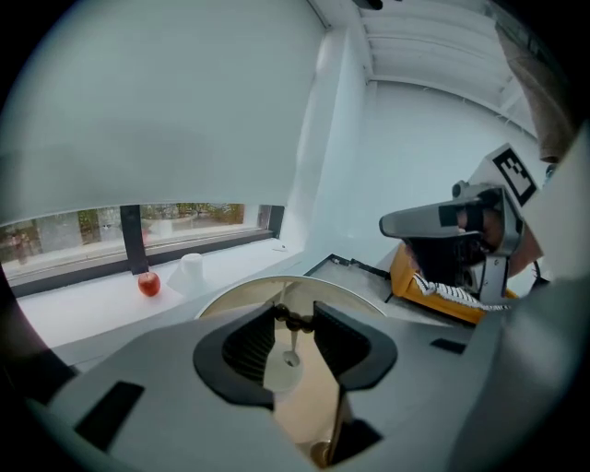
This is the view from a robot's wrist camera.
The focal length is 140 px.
> How much distance separates the camera from the spot at (351,270)? A rough figure will do.
The camera depth at the spot at (351,270) is 1725 millimeters.
> How far is the spot at (297,200) from where the picture was taken? A rough figure will do.
The photo places the spot at (297,200) at a depth of 981 millimeters.
> which one closer to camera, the spot at (211,165) or the spot at (406,289)?
Between the spot at (211,165) and the spot at (406,289), the lens is nearest to the spot at (211,165).
> Range to the spot at (220,173)? A rough figure will do.
In this image, the depth of the spot at (220,173) is roughly 530 millimeters.
> Please estimate how far the spot at (211,165) lies from the spot at (297,200). A rough figure will do.
The estimated distance from the spot at (297,200) to the spot at (211,165) is 614 millimeters.
> Give the depth of the spot at (371,268) relative to the camera. A rough figure will do.
From where the picture was taken, the spot at (371,268) is about 1758 millimeters away.
> I want to know how far the spot at (324,180) is from the spot at (351,270). A rough figure will do.
distance from the spot at (324,180) to the spot at (351,270) is roughly 1276 millimeters
